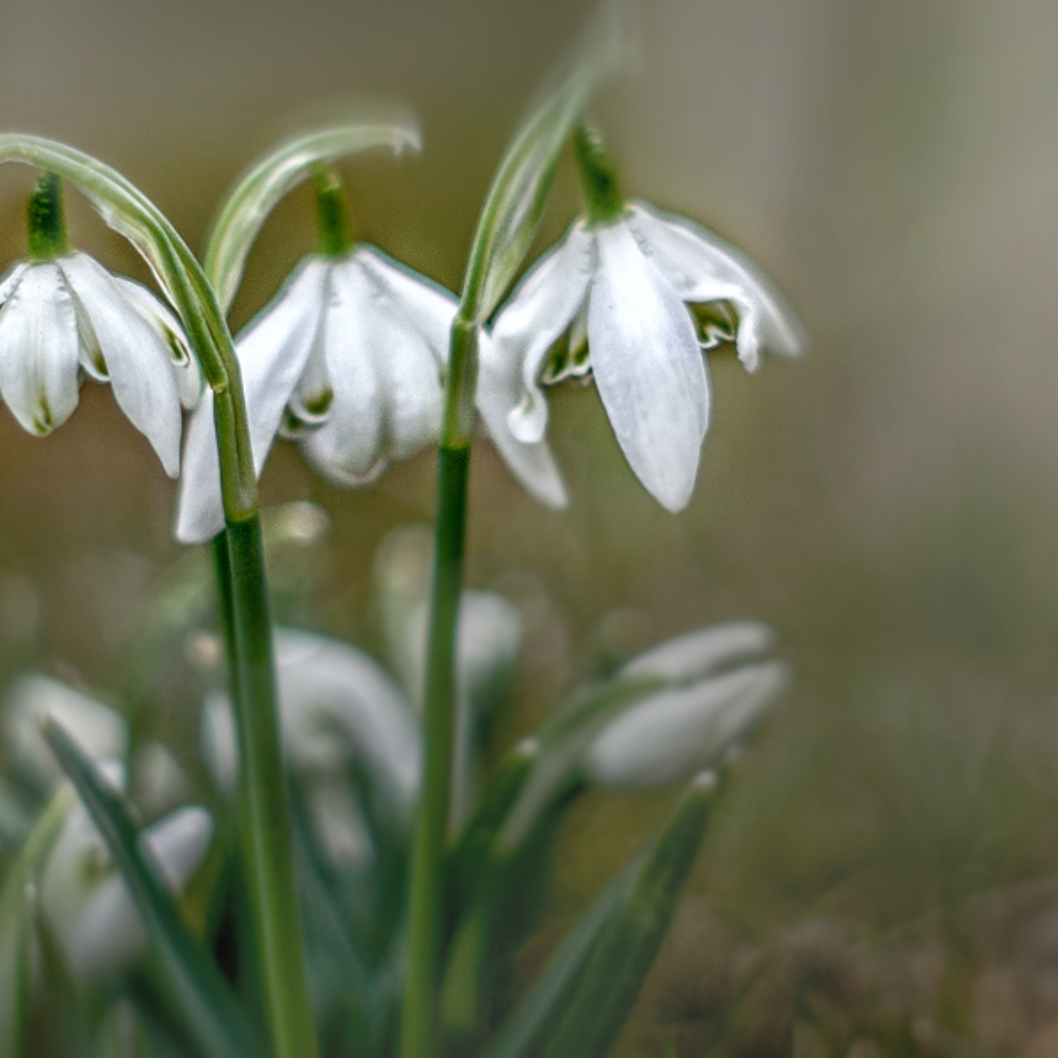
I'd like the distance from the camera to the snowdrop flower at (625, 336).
12.1cm

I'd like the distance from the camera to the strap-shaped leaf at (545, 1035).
14.7cm

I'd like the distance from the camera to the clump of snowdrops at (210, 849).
15.1cm

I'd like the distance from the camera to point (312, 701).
16.6cm

